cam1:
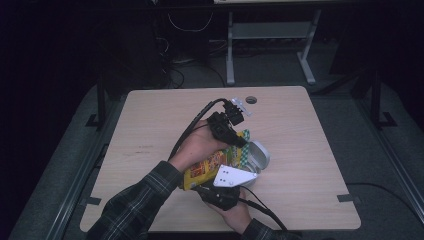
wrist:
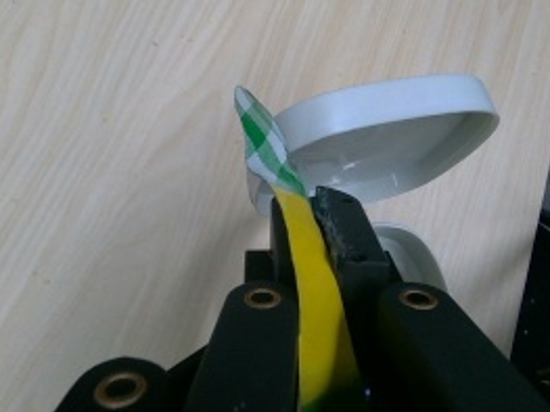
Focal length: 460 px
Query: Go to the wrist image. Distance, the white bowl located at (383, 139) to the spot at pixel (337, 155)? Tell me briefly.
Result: About 0.7 in, straight-line.
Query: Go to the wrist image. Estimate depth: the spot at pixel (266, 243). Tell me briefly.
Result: Somewhere near 11.2 in.
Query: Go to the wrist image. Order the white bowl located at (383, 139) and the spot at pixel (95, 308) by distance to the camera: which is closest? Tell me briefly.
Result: The white bowl located at (383, 139) is closer.
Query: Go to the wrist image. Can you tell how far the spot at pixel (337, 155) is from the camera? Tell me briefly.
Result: Its depth is about 6.3 in.
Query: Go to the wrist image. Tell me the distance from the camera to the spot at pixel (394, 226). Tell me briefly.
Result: It's about 7.4 in away.
